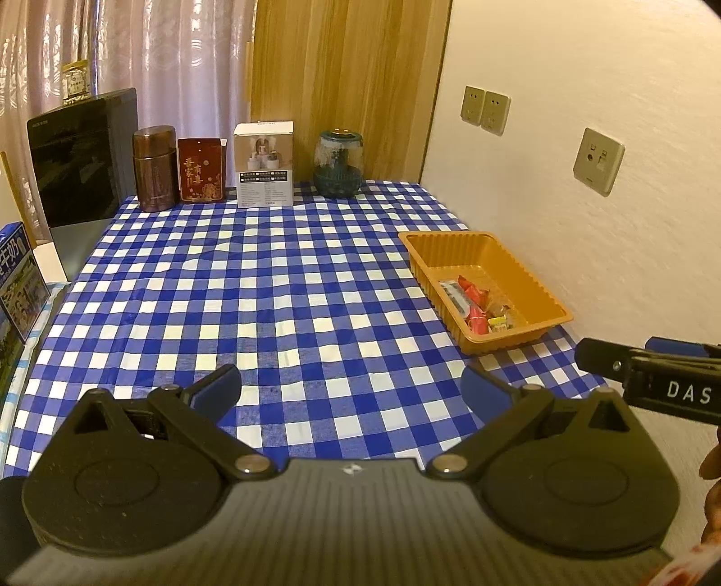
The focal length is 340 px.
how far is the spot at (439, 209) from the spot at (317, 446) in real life 701 millimetres
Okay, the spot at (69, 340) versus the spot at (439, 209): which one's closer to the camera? The spot at (69, 340)
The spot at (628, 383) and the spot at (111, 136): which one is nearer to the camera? The spot at (628, 383)
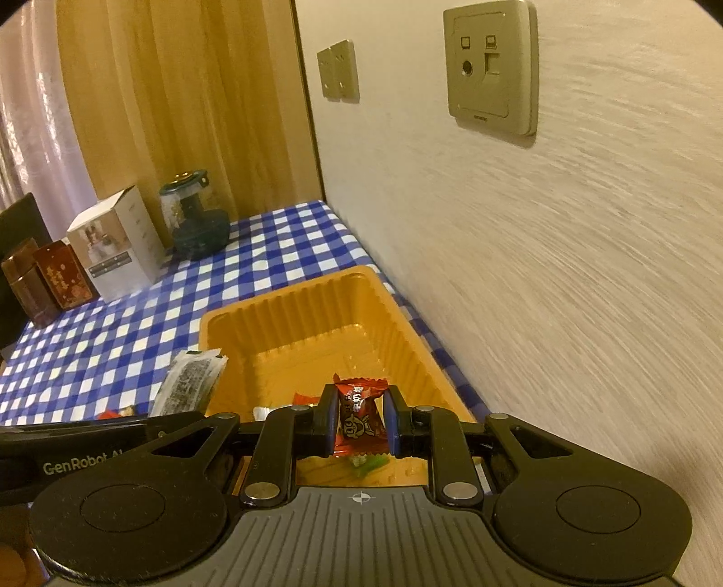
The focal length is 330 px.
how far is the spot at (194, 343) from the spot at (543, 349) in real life 429 millimetres
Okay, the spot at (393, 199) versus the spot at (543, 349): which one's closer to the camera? The spot at (543, 349)
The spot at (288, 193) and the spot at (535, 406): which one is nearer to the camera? The spot at (535, 406)
